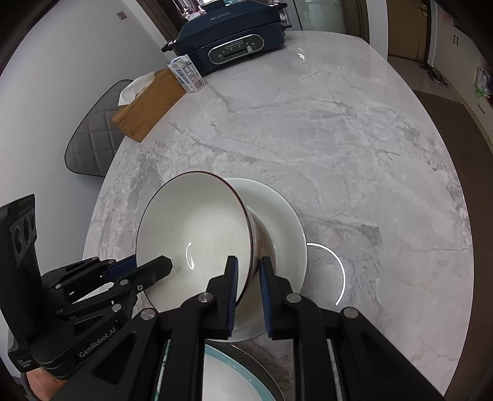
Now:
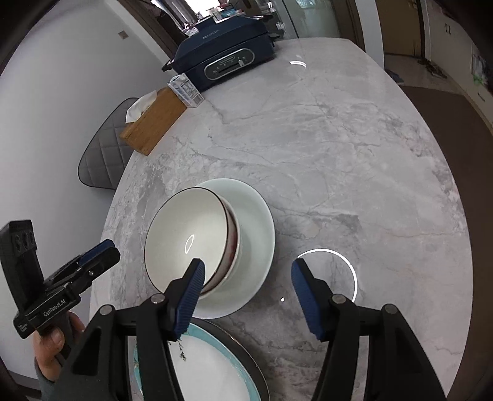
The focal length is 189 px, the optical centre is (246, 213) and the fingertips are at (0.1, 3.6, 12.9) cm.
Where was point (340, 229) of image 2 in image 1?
[361, 241]
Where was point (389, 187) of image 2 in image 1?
[408, 200]
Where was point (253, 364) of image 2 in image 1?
[267, 376]
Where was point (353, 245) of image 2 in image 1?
[373, 258]
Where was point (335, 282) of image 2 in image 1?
[354, 296]
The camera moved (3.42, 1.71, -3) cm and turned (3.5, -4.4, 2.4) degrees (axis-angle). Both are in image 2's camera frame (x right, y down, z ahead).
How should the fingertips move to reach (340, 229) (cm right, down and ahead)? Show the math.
In image 1: (361, 241)
Lens distortion: too large to triangulate
Depth by eye ≈ 19.7 cm
Right of the camera ≈ 10.7 cm
Down from the camera ≈ 1.8 cm
From the fingertips = (right, down, depth) - fingertips = (10.7, 1.8, 19.7) - (0.1, 3.6, 12.9) = (10.6, -1.8, 6.8) cm
Is that point where the fingertips would close? no
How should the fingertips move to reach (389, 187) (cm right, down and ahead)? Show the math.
In image 1: (408, 200)
Lens distortion: too large to triangulate
Depth by eye ≈ 18.5 cm
Right of the camera ≈ 17.9 cm
Down from the camera ≈ -3.3 cm
From the fingertips = (right, down, depth) - fingertips = (17.9, -3.3, 18.5) - (0.1, 3.6, 12.9) = (17.8, -6.9, 5.6) cm
Is that point where the fingertips would close? no
